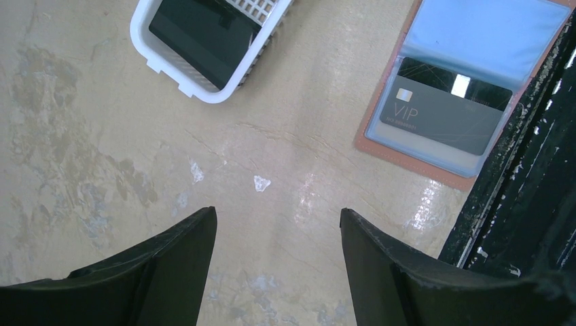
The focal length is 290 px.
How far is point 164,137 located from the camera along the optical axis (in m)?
0.300

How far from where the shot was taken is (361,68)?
0.817ft

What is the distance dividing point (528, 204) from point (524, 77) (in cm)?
10.3

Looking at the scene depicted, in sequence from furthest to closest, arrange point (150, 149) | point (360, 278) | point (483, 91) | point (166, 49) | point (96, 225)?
point (96, 225) → point (150, 149) → point (166, 49) → point (483, 91) → point (360, 278)

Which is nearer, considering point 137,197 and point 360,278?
point 360,278

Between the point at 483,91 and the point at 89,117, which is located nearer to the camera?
the point at 483,91

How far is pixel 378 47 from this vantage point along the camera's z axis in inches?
9.57

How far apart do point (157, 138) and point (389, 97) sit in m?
0.230

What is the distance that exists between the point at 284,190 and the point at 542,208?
0.718ft

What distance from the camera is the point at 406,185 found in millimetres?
260

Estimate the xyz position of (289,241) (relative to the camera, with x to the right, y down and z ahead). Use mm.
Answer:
(-3, 76, 293)

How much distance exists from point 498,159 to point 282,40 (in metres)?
0.211

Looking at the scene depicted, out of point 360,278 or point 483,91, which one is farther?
point 483,91

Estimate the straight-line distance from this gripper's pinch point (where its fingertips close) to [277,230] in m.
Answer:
0.152

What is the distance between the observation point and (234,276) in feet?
1.031

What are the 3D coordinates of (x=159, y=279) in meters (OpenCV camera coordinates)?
(-0.038, 0.032, 0.083)

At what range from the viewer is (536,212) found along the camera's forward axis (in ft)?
0.784

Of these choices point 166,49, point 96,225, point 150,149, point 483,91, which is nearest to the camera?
point 483,91

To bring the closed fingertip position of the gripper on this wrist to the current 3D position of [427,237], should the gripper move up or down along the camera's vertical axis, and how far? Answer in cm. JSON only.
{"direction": "down", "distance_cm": 4.1}

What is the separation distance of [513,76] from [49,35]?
0.437 meters

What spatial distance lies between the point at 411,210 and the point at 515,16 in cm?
16.6

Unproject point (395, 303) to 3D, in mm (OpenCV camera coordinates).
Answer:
(25, 34, 71)

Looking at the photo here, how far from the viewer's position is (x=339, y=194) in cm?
27.4

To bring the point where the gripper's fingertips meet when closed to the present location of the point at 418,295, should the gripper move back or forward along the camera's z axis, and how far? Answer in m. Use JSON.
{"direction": "back", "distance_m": 0.090}

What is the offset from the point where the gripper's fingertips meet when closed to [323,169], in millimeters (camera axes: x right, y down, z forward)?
(37, -21, 124)

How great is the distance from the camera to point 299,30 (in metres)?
0.253

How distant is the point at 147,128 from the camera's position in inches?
11.88
